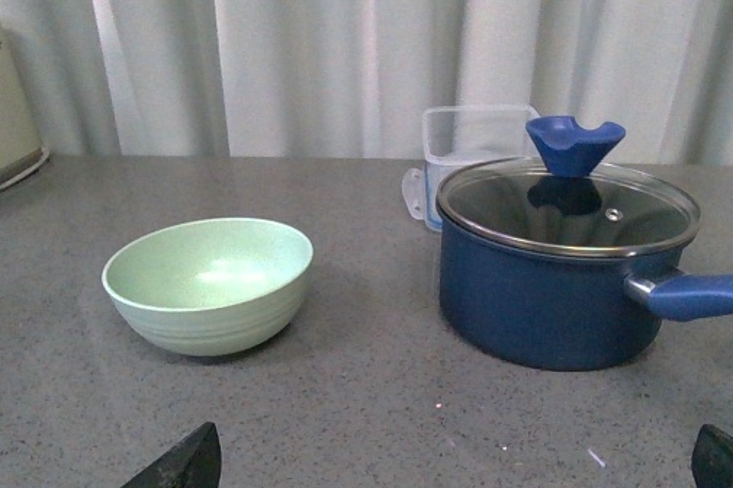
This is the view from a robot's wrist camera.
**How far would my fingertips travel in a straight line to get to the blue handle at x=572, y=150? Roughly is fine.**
approx. 29 centimetres

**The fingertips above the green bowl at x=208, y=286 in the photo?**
no

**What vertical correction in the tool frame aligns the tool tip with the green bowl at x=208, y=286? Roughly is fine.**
down 13 centimetres

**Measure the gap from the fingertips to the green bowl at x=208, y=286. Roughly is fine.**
approx. 36 centimetres

